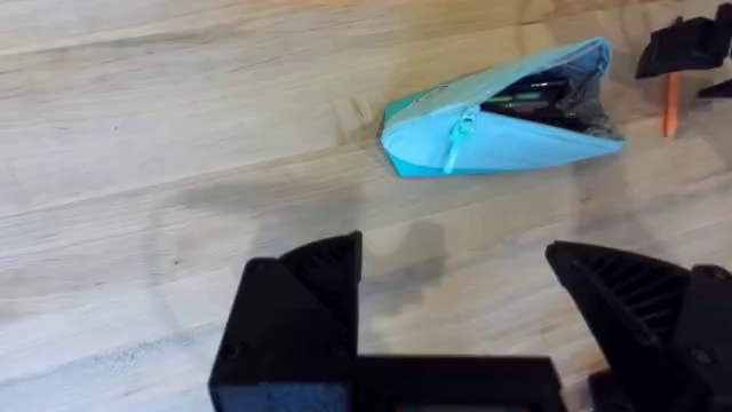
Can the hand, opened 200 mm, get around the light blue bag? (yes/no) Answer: yes
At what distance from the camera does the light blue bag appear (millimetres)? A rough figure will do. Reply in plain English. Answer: Looks like 374 mm.
